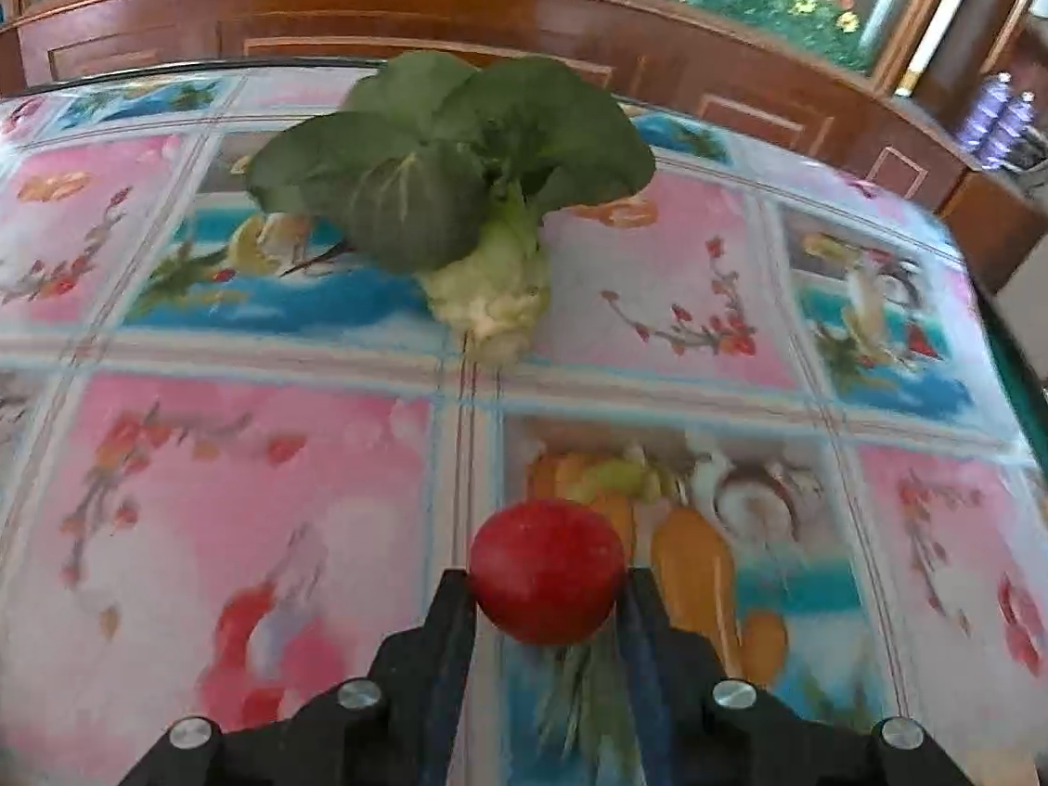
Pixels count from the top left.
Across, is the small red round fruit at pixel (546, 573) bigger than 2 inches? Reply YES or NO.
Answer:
NO
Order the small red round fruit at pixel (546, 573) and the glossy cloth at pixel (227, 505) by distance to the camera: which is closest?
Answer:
small red round fruit
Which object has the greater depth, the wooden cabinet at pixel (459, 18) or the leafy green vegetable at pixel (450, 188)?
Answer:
wooden cabinet
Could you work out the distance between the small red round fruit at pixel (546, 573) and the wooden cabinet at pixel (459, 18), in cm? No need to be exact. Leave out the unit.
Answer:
99
